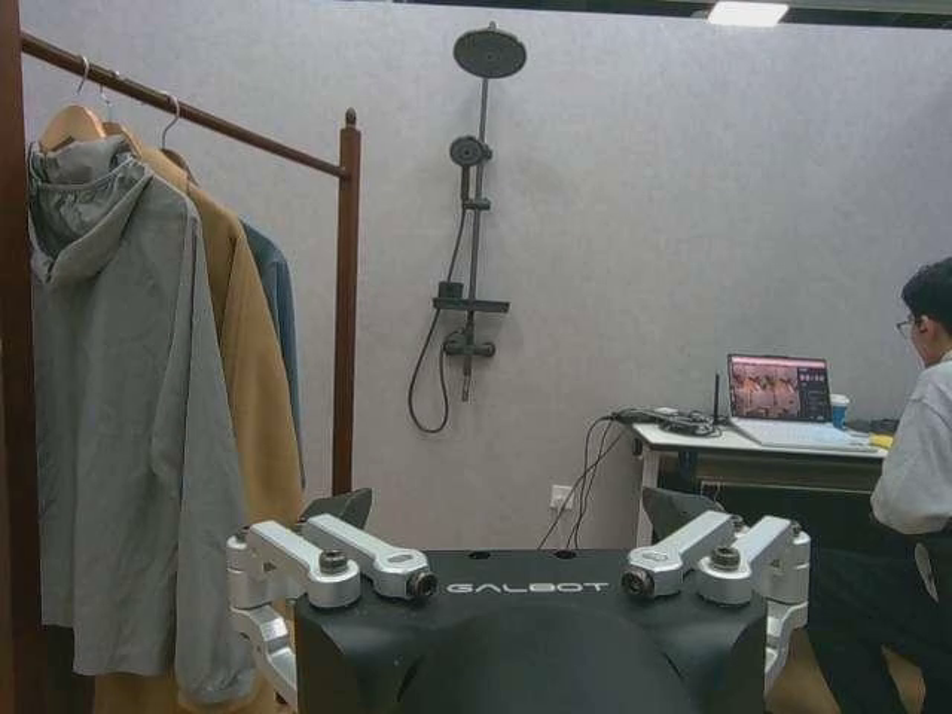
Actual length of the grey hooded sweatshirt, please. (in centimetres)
71.5

